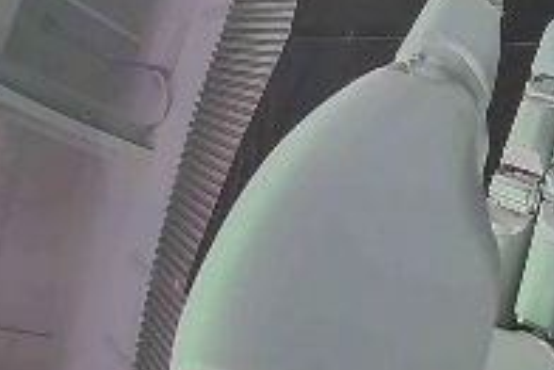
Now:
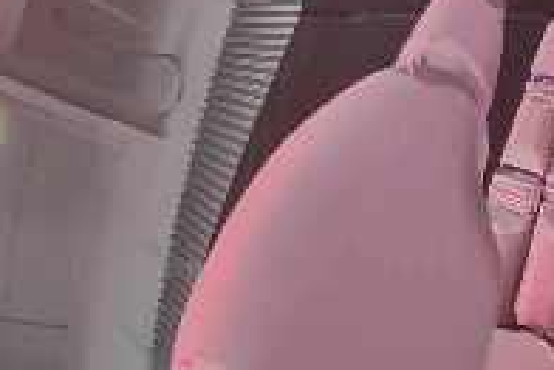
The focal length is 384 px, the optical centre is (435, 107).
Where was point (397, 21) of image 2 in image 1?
[386, 42]
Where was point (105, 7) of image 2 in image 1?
[97, 15]
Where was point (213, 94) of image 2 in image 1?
[201, 108]
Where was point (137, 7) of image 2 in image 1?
[128, 17]
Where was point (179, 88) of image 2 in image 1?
[168, 101]
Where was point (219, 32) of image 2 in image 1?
[209, 46]
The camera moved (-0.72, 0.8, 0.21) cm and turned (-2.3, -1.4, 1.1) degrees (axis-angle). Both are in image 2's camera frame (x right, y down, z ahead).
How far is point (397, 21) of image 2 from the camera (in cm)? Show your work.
Same point in image 1: (386, 42)
Lens distortion: too large to triangulate
Depth by eye ≈ 93.6 cm
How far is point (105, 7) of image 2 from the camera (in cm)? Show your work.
Same point in image 1: (97, 15)
Lens distortion: too large to triangulate
Depth by eye ≈ 153.9 cm
